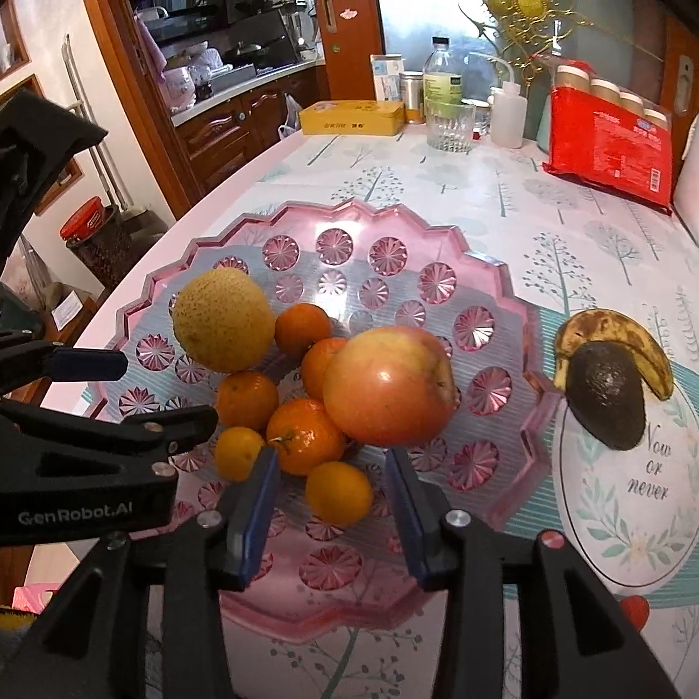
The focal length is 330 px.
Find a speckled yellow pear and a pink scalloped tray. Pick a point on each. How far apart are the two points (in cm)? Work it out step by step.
Speckled yellow pear: pixel (222, 319), depth ≈ 17.2 cm
Pink scalloped tray: pixel (503, 280), depth ≈ 17.2 cm
Offset across the image ≈ 16.4 cm
Depth offset = 17.2 - 17.2 = 0.0 cm
Total distance = sqrt(offset across the image^2 + depth offset^2) = sqrt(16.4^2 + 0.0^2) = 16.4 cm
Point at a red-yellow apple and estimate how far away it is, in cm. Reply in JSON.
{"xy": [387, 386], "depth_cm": 14.2}
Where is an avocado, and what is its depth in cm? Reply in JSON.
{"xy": [608, 401], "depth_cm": 15.1}
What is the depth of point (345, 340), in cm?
20.3
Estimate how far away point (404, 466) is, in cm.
10.4
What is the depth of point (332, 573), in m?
0.127
